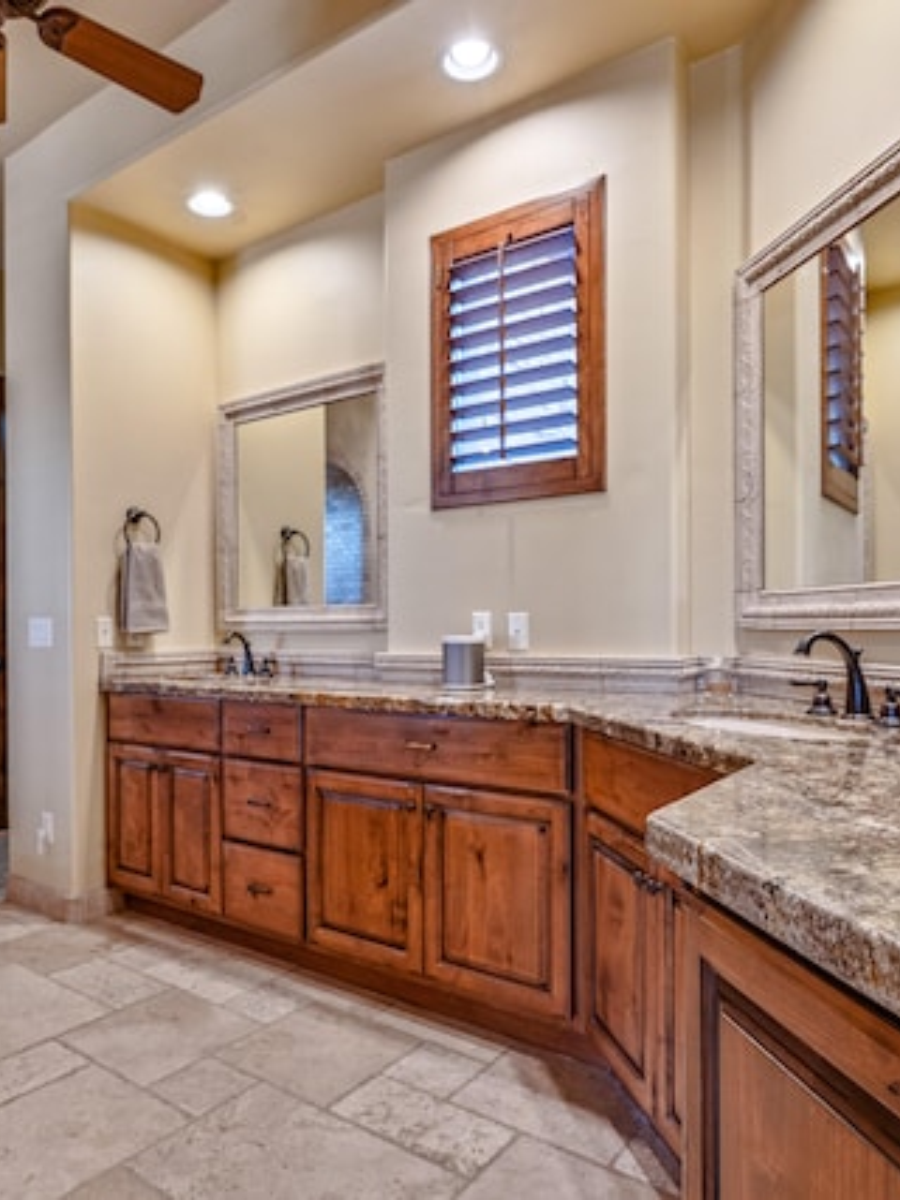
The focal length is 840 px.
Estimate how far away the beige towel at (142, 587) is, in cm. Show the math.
Endpoints: (139, 540), (147, 634)
Real span ≈ 37.4 cm
Span in the image = √((147 - 139)² + (634 - 540)²) = 94 px
Depth = focal length · real span / span in the image = 840 · 37.4 / 94 = 334.2 cm
